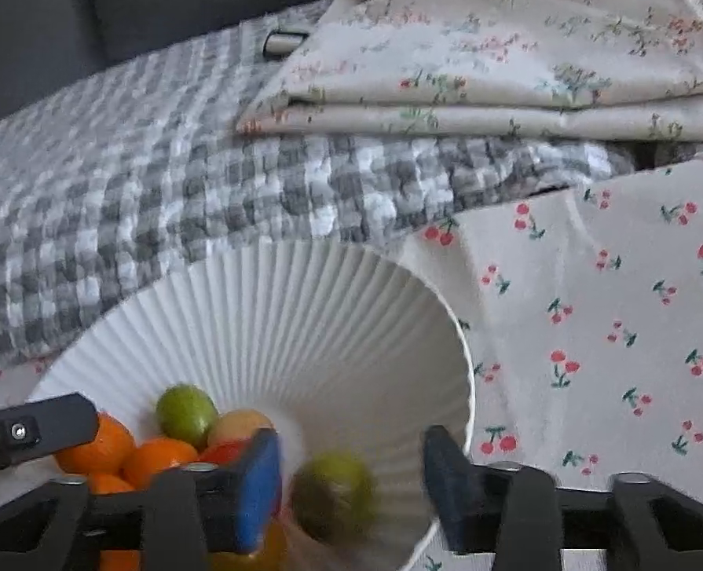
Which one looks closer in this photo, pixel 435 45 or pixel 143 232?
pixel 143 232

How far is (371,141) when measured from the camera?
333 mm

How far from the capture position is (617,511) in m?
0.077

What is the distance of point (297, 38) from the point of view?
506 mm

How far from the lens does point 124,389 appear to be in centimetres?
27.3

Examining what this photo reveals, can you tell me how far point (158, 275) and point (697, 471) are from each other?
0.289 metres

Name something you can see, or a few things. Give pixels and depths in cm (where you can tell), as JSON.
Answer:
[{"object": "white ribbed bowl", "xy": [287, 324], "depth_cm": 27.2}, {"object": "blurred green fruit", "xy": [333, 492]}]

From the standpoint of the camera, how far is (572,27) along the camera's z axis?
0.360m

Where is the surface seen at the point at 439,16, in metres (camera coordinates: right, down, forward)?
(0.069, -0.213, 0.428)

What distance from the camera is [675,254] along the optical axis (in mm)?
241

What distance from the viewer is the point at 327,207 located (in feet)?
1.036

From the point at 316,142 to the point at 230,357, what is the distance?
0.141 meters

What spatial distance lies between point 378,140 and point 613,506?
0.918ft

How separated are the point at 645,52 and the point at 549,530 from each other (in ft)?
1.097

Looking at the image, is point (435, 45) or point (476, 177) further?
point (435, 45)

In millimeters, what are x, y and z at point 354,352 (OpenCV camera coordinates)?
(1, 28, 246)

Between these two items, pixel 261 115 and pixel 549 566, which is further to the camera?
pixel 261 115

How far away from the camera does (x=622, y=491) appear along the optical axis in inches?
3.22
